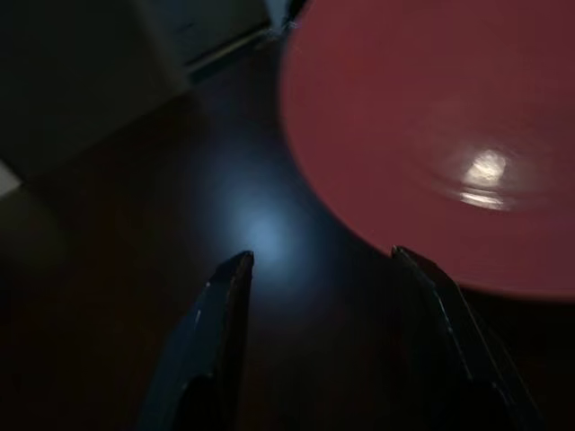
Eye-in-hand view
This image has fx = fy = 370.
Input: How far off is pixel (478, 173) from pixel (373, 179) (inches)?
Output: 1.8 in.
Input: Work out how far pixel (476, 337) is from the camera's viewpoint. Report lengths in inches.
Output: 2.7 in.
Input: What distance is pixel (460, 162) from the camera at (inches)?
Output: 6.6 in.
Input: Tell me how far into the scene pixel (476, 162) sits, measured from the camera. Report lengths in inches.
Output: 6.5 in.
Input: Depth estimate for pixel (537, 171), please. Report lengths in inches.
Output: 5.9 in.
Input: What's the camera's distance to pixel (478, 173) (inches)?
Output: 6.3 in.
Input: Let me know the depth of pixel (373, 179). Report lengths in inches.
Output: 6.5 in.
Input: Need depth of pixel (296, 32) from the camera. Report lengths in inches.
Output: 7.9 in.
